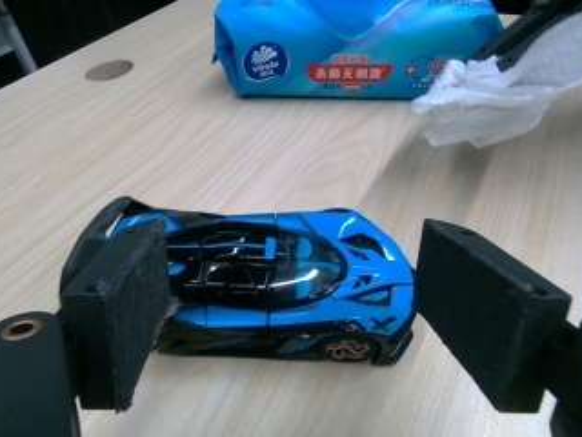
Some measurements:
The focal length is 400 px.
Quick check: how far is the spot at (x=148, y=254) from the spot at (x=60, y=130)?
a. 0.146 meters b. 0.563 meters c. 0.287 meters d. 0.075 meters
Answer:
c
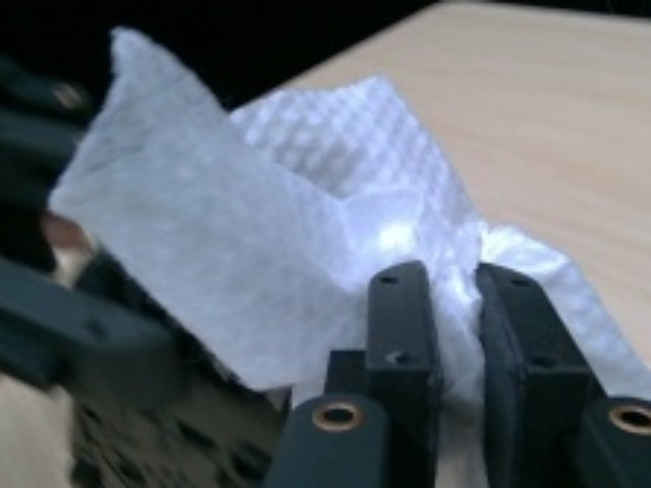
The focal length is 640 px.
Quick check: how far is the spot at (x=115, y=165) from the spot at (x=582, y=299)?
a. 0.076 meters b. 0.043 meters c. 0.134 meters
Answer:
a
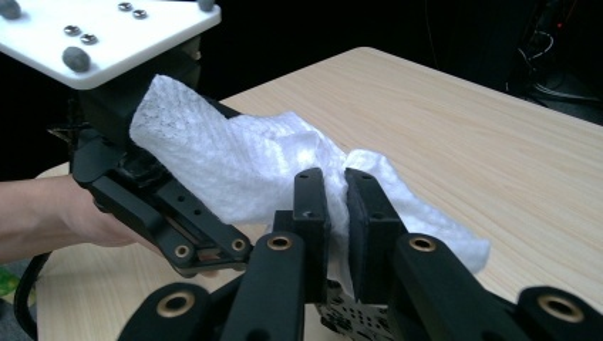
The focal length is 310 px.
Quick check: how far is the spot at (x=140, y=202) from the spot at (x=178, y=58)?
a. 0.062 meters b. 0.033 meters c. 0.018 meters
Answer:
a
